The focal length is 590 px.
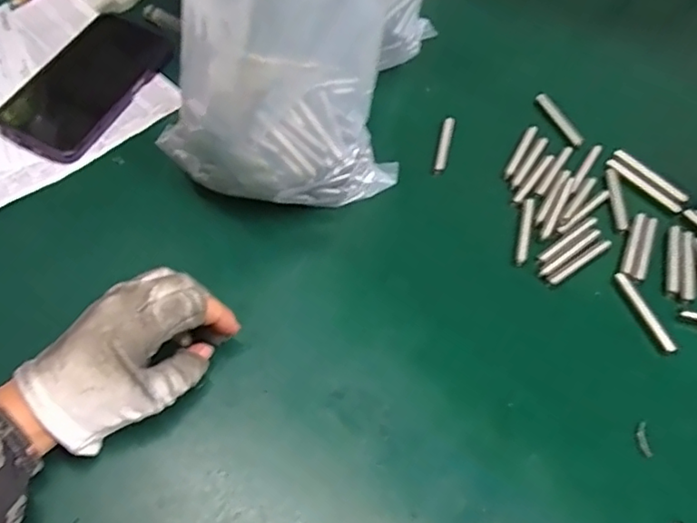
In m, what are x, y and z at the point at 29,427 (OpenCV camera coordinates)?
(-0.165, 0.087, 0.280)

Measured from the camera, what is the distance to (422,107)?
52.3 centimetres

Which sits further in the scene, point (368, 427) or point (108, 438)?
point (368, 427)

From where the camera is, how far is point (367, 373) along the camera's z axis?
37.4cm

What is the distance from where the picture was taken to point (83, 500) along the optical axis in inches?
11.81

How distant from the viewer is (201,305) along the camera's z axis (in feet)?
1.04

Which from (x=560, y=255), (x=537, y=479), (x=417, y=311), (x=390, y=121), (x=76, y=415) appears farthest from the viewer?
(x=390, y=121)

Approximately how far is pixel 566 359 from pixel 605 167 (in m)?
0.18

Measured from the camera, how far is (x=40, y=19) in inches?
20.29

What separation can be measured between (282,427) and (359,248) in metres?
0.14

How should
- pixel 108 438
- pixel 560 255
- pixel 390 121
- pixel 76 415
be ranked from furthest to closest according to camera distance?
pixel 390 121 → pixel 560 255 → pixel 108 438 → pixel 76 415

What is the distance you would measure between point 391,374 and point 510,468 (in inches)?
3.17

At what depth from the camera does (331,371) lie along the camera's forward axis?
370mm

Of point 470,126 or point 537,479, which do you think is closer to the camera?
point 537,479

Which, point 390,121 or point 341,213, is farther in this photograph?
point 390,121

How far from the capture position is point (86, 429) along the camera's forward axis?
0.29m

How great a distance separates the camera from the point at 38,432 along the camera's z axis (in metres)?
0.28

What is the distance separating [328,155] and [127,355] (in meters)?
0.19

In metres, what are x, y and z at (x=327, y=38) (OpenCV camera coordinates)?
(-0.013, -0.117, 0.316)

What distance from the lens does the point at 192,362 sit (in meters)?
0.33

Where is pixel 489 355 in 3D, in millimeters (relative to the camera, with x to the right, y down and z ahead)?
(83, 59, 393)

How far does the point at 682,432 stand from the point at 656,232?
147 mm

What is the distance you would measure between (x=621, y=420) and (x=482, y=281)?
0.11 meters
